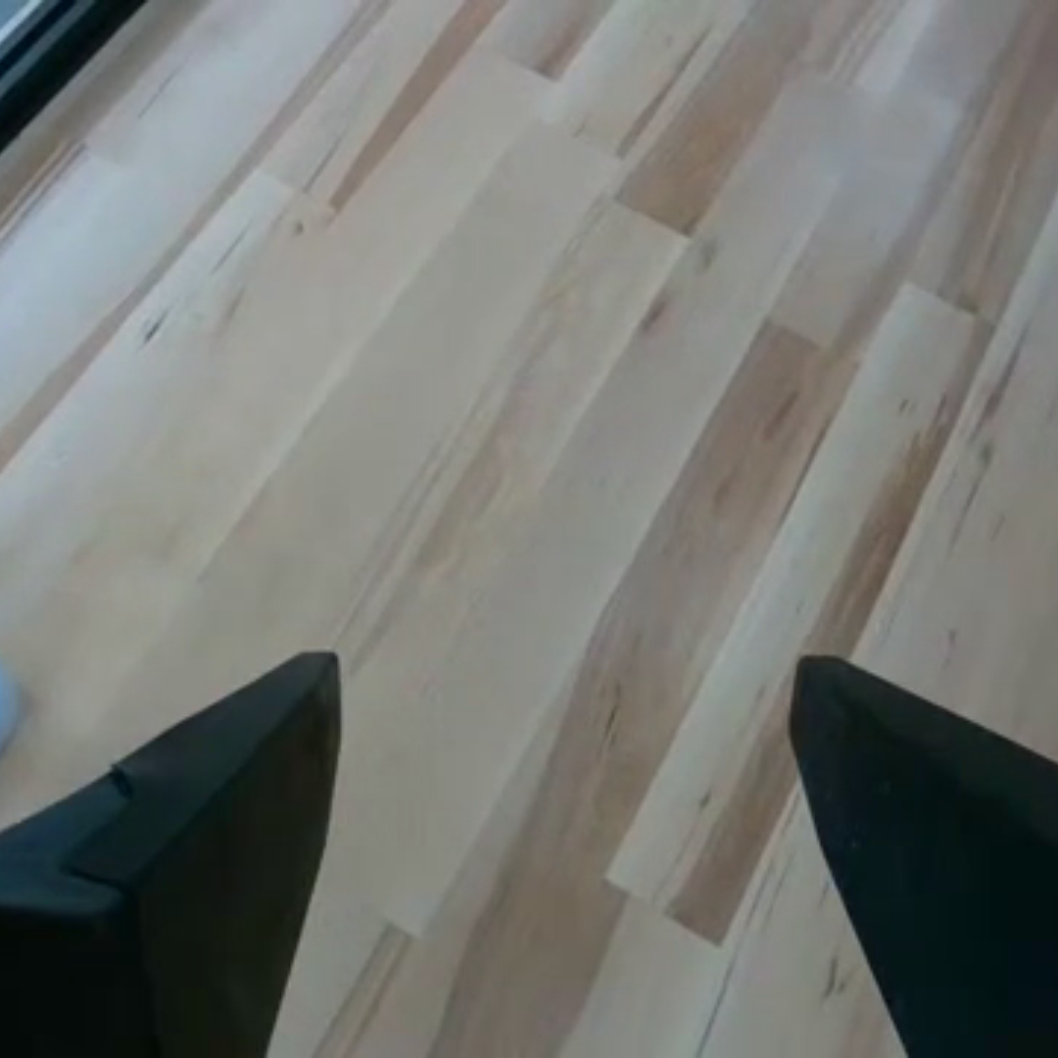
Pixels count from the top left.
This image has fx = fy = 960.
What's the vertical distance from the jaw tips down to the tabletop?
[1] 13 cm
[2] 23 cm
2
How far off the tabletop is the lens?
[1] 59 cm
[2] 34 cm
2
